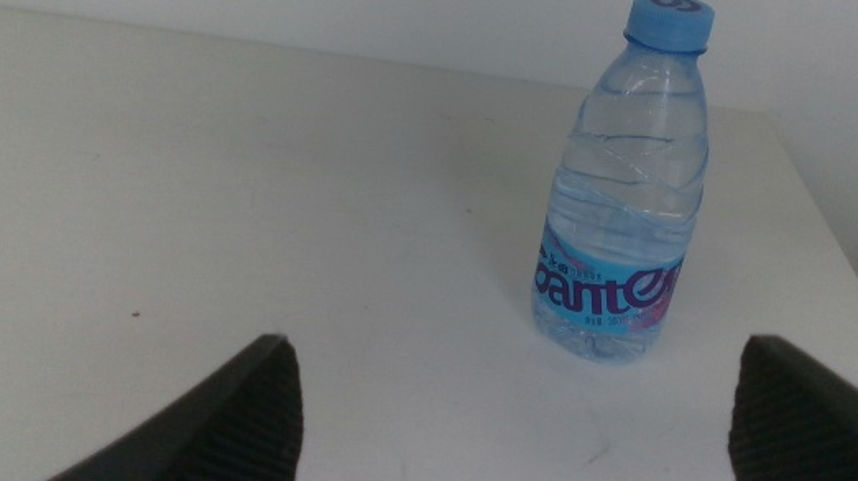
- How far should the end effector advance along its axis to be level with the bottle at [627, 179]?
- The bottle at [627, 179] lies ahead of the gripper tips, along the gripper axis, by 7.1 inches.
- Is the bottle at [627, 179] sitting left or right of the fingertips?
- Horizontally, the bottle at [627, 179] is offset from the gripper to the right.
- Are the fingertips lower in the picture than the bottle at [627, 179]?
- Yes.
